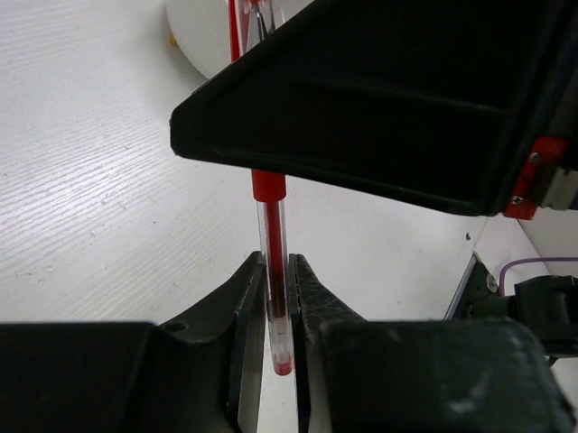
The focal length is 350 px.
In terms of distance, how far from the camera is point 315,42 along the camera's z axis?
8.1 cm

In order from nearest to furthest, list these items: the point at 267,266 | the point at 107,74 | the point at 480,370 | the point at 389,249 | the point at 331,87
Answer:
the point at 480,370, the point at 331,87, the point at 267,266, the point at 107,74, the point at 389,249

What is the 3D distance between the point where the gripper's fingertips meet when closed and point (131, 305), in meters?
0.15

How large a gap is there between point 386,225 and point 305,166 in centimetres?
37.4

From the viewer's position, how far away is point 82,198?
250 mm

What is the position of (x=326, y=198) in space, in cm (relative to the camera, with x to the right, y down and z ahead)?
(3.9, -2.5, 39.6)

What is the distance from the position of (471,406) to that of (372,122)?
0.07 m

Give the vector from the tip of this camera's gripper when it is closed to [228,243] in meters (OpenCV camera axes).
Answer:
(-0.049, 0.003, 0.160)

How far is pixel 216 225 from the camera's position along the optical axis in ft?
1.01

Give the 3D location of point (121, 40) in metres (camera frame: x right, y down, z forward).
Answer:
(-0.147, -0.157, 0.302)

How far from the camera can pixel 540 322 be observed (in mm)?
382

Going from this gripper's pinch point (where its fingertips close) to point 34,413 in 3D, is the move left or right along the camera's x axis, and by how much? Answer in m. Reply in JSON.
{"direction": "left", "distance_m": 0.016}

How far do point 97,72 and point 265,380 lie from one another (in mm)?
287

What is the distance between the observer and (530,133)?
0.07 m

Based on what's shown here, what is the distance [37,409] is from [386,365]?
3.0cm

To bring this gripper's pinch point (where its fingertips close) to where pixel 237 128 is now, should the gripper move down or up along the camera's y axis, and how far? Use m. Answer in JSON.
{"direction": "up", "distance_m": 0.040}

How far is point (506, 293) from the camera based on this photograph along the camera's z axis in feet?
1.87

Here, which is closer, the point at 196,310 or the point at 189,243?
the point at 196,310

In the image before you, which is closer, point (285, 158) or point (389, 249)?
point (285, 158)

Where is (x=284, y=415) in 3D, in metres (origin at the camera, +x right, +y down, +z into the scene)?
(-0.006, 0.163, 0.294)

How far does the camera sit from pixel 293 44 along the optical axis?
8.2cm

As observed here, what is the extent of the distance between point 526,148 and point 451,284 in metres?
0.46

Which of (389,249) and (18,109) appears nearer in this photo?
(18,109)

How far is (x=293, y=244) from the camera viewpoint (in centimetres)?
35.0

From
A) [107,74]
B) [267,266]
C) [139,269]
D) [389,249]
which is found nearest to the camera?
[267,266]

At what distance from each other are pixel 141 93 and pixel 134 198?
0.314 feet

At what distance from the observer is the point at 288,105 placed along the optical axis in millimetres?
87
